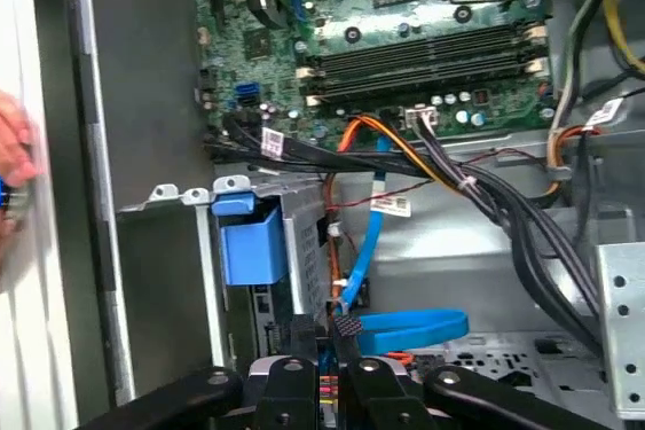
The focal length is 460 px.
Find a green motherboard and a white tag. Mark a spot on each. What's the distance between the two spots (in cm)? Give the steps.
Green motherboard: at (407, 6), depth: about 31.5 cm
White tag: at (608, 110), depth: about 21.8 cm
Difference across the image: about 11.1 cm
Depth difference = 31.5 - 21.8 = 9.7 cm
Straight-line distance = sqrt(difference across the image^2 + depth difference^2) = sqrt(11.1^2 + 9.7^2) = 14.7 cm
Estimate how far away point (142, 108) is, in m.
0.25
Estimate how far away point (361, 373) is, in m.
0.11
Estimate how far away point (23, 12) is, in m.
0.43
